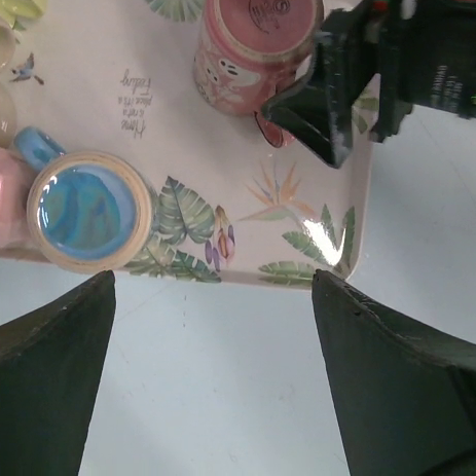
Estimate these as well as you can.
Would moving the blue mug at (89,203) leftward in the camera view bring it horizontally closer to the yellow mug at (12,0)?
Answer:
yes
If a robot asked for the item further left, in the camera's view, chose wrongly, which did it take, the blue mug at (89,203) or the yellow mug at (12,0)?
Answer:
the blue mug
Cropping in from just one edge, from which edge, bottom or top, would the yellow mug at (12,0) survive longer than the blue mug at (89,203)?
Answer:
bottom
